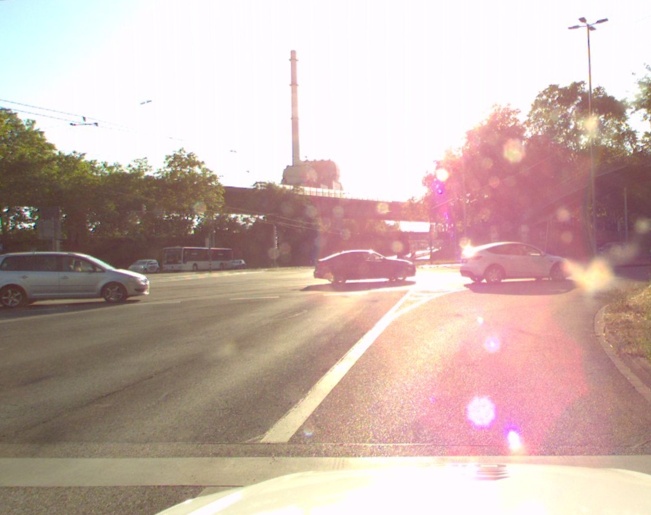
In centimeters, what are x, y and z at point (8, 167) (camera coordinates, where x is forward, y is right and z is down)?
(6447, -2972, -878)

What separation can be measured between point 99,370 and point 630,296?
11.7 metres

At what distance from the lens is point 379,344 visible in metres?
9.11

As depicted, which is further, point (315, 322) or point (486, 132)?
point (486, 132)

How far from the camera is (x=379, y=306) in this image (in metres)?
15.1

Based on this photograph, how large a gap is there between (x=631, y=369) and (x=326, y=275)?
62.2ft

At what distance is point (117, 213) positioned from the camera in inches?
3176

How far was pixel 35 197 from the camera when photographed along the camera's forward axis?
64251mm

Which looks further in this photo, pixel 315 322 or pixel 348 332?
pixel 315 322

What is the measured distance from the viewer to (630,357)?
6586 millimetres

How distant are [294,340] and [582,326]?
17.1ft

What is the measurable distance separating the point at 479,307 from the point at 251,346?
249 inches

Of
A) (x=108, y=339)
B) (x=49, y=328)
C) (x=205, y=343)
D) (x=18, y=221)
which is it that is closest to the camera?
(x=205, y=343)

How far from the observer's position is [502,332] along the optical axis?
965 centimetres

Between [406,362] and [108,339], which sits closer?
[406,362]

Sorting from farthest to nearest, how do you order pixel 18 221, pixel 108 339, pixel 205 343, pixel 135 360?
1. pixel 18 221
2. pixel 108 339
3. pixel 205 343
4. pixel 135 360

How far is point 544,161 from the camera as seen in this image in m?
68.8

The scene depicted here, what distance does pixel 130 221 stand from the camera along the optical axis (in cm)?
7655

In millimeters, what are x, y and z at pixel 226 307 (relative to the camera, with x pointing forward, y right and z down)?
(16578, -2424, 1341)

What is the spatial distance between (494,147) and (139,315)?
6653 centimetres

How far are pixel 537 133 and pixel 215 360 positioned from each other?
226 ft

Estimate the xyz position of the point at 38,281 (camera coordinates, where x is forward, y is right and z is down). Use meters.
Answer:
(19.80, -8.28, 0.71)

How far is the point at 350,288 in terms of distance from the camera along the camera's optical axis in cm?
2192
